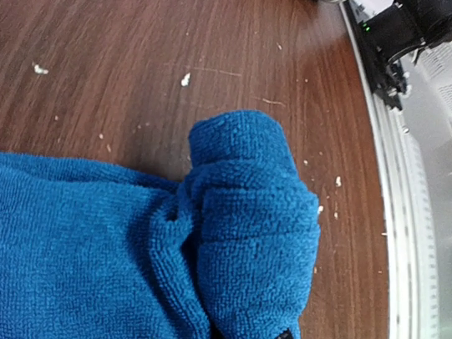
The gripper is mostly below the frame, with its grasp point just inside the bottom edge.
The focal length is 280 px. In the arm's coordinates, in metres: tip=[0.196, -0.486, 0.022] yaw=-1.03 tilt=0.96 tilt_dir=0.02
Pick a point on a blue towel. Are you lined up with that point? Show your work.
Blue towel: at (109, 265)
Where the gripper would land, going straight down: (250, 334)
Gap right in the image ≈ -0.050 m
Gap up in the image ≈ 0.022 m
Image right, in the arm's axes = (cos(yaw), sin(yaw)) = (cos(-1.03), sin(-1.03)) = (0.515, -0.857)
Image up, in the arm's axes = (-sin(yaw), cos(yaw)) = (0.857, 0.515)
Move = gap right × image right + gap up × image up = -0.050 × (0.515, -0.857) + 0.022 × (0.857, 0.515) = (-0.007, 0.054) m
Goal = tip + move = (0.196, -0.486) + (-0.007, 0.054) = (0.189, -0.432) m
Length of the move = √((-0.007)² + 0.054²) = 0.054 m
Lined up (within 0.02 m)? 0.054 ≥ 0.02, so no
